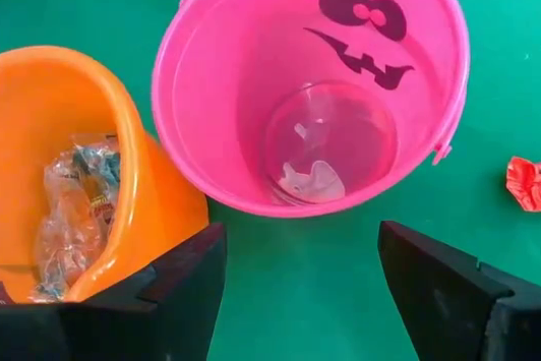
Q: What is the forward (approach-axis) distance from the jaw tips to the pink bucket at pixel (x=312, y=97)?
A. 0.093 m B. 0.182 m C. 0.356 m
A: B.
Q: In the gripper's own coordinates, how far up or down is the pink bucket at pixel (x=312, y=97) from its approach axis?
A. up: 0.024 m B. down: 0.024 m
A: A.
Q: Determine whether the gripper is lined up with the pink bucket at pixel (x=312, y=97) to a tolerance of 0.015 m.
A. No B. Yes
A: A.
